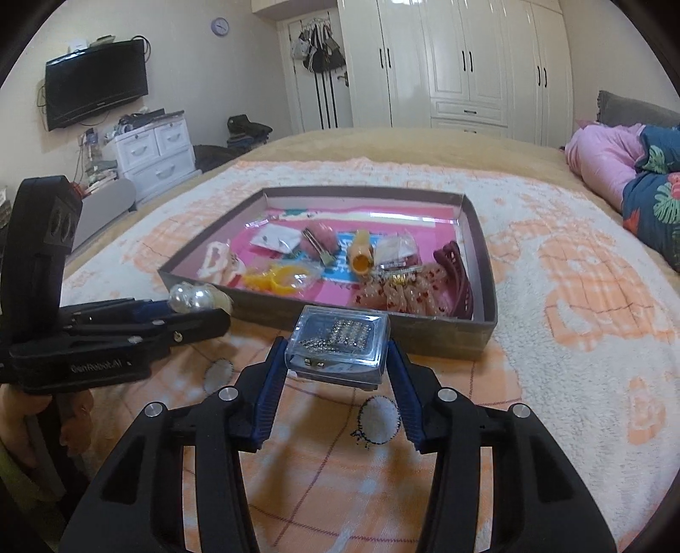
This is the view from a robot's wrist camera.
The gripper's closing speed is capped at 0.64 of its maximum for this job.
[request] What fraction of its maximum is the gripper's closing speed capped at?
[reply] The closing speed is capped at 0.64 of its maximum.
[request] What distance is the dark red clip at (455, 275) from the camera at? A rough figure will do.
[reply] 19 cm
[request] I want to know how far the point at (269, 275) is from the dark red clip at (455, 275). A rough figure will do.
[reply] 16 cm
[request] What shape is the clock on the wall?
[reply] Round
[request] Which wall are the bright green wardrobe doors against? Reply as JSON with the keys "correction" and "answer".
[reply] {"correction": "the wardrobe doors are white, not bright green", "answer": "the back wall of the room"}
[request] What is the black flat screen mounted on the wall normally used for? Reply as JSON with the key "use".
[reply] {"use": "watching television"}
